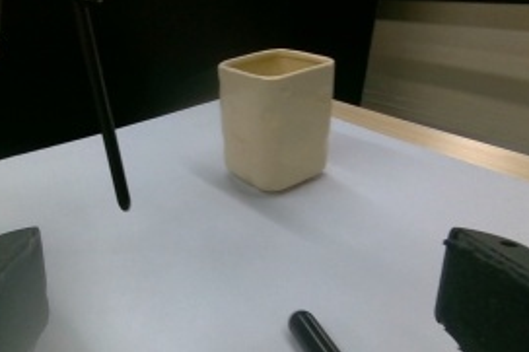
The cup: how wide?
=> about 95 millimetres
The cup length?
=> about 139 millimetres
